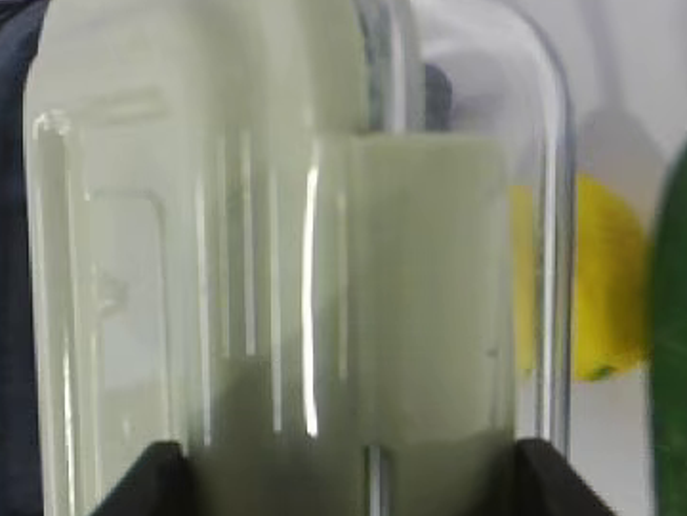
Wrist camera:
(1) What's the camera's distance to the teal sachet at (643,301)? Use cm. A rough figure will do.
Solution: teal sachet not visible
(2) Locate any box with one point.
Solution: (294,262)
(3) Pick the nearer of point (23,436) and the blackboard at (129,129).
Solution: no blackboard in this image
